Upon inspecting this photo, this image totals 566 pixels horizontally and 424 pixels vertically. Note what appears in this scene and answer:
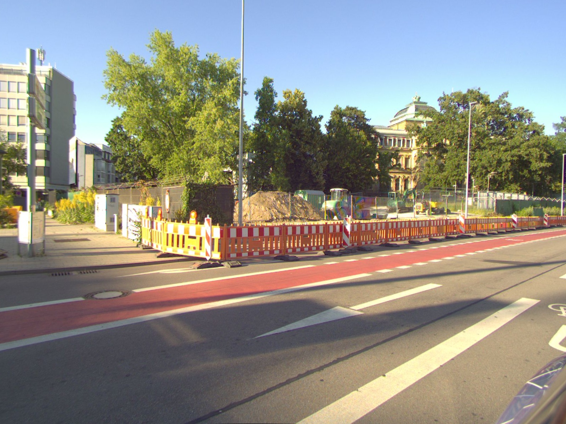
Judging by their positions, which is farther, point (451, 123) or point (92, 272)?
point (451, 123)

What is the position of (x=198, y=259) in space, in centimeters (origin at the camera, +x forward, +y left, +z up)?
(1048, 256, -138)

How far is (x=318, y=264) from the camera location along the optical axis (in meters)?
9.76

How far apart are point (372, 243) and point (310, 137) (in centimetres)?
3746

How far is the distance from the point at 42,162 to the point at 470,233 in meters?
75.0

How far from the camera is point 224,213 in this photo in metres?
16.5

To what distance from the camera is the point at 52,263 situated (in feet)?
28.0

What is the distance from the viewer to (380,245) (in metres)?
15.5

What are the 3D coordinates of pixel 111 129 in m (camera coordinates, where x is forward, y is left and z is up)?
(46.31, 23.51, 10.90)

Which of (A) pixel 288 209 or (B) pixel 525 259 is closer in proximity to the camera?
(B) pixel 525 259

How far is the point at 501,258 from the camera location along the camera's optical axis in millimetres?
11435

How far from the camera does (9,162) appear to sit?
2307 inches

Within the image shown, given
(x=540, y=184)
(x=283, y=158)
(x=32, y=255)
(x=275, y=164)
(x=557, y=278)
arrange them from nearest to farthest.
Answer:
(x=557, y=278) < (x=32, y=255) < (x=275, y=164) < (x=283, y=158) < (x=540, y=184)

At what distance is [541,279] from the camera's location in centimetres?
792

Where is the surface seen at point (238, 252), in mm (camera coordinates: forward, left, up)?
(10092, 1290, -1132)

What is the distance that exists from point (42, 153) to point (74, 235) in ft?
218

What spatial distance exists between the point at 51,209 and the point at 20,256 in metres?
24.1

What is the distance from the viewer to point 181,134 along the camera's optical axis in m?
40.9

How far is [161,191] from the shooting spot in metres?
17.2

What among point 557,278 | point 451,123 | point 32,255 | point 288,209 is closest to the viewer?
point 557,278

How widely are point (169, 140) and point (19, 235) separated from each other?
37844mm

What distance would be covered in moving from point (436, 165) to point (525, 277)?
77289mm

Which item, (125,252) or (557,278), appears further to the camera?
(125,252)
